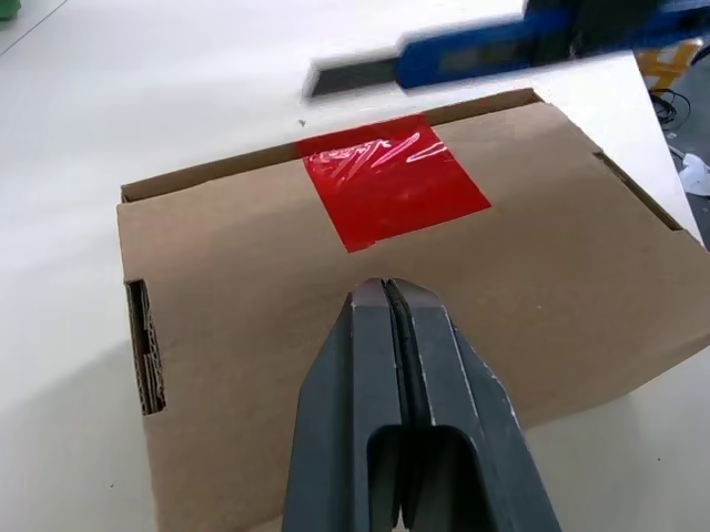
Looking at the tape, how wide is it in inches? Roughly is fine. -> Close to 2 inches.
